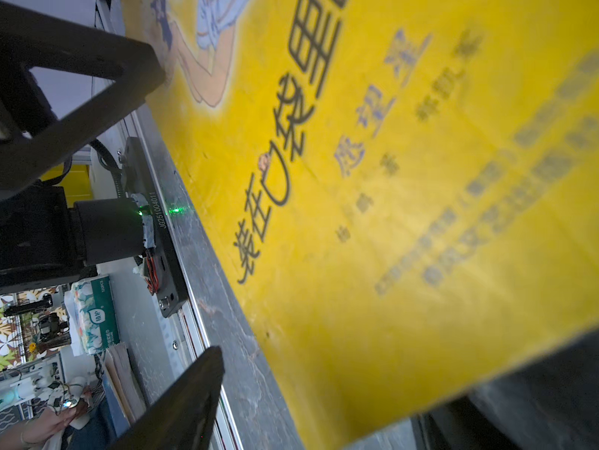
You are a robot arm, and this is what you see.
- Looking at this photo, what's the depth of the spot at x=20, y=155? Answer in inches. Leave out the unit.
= 4.0
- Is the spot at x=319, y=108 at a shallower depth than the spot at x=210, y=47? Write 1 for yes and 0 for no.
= 1
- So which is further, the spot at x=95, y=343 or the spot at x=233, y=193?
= spot at x=95, y=343
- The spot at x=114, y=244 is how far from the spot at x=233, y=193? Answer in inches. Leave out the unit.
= 9.1
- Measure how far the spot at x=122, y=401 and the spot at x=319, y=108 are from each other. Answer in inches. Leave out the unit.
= 23.0
